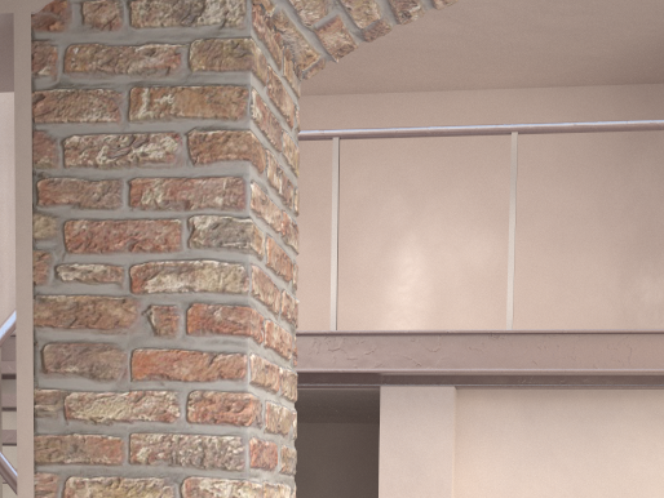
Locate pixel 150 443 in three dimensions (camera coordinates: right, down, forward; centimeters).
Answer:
(-34, 35, 218)

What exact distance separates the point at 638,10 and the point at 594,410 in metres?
2.44

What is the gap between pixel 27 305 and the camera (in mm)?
2278

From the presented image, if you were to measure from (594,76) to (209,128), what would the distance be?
6495 millimetres

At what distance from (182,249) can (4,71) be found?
0.69 meters

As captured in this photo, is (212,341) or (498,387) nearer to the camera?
(212,341)

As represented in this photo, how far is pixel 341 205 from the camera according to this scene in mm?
8737

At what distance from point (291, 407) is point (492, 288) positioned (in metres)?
6.01

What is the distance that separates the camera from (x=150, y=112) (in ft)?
7.58

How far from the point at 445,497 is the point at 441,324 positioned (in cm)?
237

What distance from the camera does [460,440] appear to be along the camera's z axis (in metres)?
6.43

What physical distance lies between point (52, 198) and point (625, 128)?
408 cm

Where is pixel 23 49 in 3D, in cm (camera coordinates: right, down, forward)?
(-56, -34, 238)

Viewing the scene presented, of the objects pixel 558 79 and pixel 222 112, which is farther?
pixel 558 79

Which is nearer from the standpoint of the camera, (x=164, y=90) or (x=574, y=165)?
(x=164, y=90)

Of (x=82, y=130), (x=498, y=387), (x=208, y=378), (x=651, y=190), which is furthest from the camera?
(x=651, y=190)

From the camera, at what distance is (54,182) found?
2.32m

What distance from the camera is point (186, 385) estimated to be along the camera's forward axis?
2199 millimetres

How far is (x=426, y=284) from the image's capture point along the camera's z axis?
27.9ft

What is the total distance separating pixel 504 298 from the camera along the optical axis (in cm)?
838

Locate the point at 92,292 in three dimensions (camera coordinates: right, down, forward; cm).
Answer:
(-44, 8, 227)

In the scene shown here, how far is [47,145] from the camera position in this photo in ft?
7.66

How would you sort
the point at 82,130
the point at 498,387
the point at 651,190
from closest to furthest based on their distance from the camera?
the point at 82,130 → the point at 498,387 → the point at 651,190
